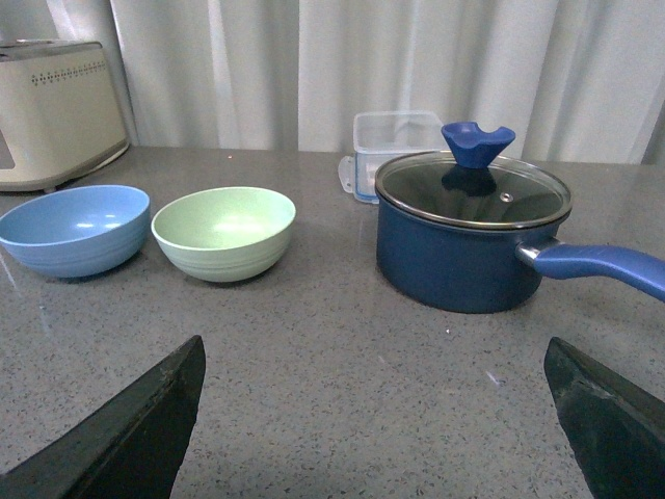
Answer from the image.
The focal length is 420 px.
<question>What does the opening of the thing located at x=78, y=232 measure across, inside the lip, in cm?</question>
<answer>12.6</answer>
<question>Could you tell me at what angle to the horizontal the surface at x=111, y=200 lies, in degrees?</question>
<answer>63</answer>
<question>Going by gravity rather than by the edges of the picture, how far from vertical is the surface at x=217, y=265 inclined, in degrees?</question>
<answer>16</answer>
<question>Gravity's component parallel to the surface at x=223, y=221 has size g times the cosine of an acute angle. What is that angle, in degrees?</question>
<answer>34</answer>
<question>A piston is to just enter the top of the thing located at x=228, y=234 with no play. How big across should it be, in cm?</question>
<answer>12.5</answer>
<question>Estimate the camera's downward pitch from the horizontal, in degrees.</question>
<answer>30</answer>
